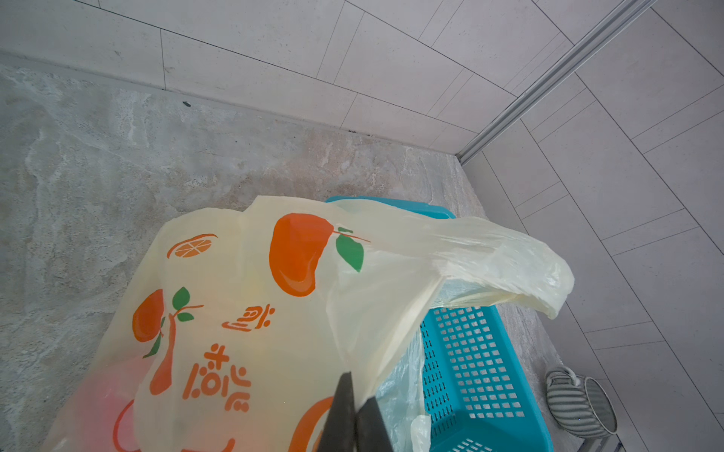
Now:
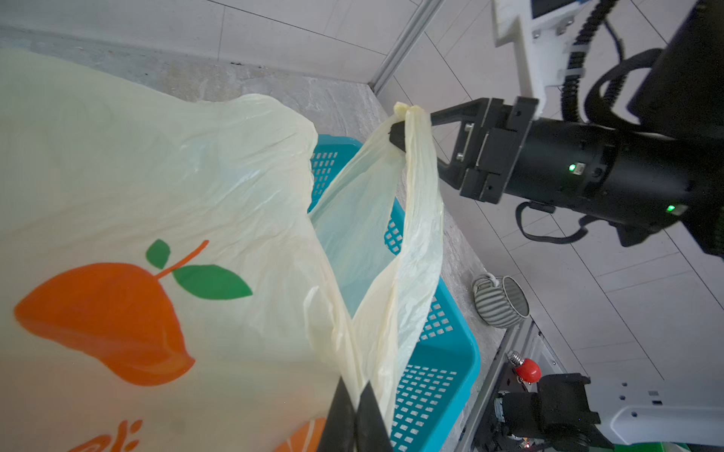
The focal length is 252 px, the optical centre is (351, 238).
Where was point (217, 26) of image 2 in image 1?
[348, 106]
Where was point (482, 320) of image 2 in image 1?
[554, 420]
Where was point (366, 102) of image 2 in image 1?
[452, 171]
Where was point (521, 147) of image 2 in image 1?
moved
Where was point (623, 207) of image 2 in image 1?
moved
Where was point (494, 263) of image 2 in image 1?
[575, 361]
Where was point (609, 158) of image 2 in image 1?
moved
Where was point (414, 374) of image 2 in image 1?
[475, 450]
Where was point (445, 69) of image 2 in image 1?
[537, 151]
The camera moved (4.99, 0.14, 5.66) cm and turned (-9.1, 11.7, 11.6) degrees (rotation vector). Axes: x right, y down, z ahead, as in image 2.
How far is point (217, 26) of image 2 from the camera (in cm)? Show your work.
Same point in image 1: (348, 106)
Lens distortion: small, but non-square pixels can throw off triangulation
Depth by eye ≈ 42.3 cm
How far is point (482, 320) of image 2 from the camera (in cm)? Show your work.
Same point in image 1: (554, 420)
Lens distortion: small, but non-square pixels can throw off triangulation
Depth by eye ≈ 56.2 cm
